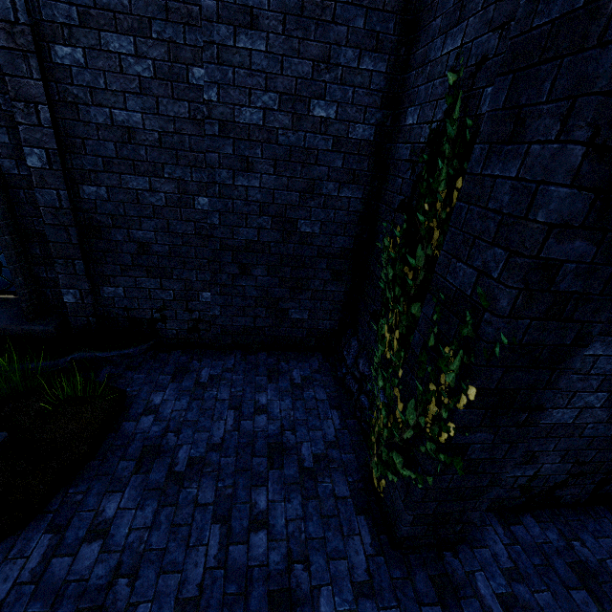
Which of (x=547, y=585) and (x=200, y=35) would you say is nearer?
(x=547, y=585)

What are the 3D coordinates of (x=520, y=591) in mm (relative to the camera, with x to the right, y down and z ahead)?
(1995, 2653, 2844)

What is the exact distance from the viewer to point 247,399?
4594mm

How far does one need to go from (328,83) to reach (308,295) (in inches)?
118

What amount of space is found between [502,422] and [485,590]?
1.83 m

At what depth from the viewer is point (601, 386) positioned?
2.69 metres

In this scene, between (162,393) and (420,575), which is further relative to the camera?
(162,393)

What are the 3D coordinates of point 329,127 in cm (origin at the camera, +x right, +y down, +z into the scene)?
(32, -243, 416)

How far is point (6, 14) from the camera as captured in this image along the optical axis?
10.7 feet

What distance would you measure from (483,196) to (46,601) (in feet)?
14.6

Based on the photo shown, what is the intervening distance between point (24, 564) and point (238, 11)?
5.90m

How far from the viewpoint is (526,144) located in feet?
5.52

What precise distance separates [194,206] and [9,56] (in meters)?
2.40

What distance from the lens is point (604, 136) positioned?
1.42 metres

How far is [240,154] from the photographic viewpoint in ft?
13.7

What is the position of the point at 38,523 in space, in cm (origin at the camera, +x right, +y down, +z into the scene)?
(-252, 206, 289)

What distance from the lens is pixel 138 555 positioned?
9.06 ft

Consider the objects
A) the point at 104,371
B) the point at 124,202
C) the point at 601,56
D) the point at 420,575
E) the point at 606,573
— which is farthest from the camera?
the point at 104,371

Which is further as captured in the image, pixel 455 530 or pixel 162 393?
pixel 162 393

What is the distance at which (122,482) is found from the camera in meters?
3.31

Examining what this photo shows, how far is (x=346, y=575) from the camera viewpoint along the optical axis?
280 cm

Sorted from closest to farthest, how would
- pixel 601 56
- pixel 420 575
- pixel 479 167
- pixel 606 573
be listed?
pixel 601 56, pixel 479 167, pixel 420 575, pixel 606 573

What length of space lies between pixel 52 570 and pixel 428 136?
537 centimetres
